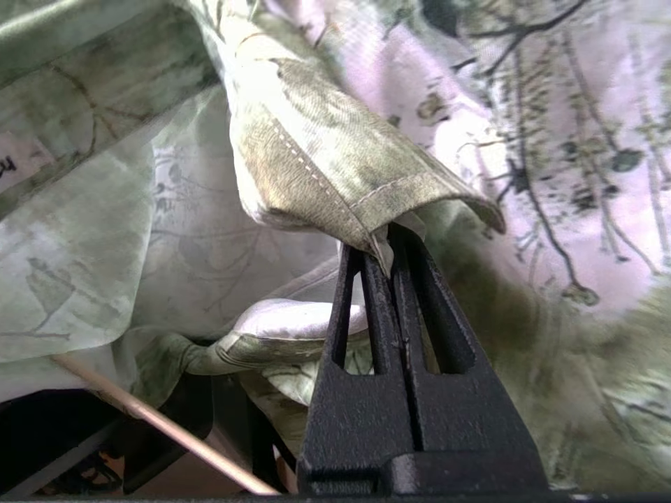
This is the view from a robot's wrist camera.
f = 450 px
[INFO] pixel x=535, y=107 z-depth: 14.0cm.
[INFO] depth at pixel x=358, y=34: 16.6cm.
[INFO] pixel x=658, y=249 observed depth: 13.6cm.
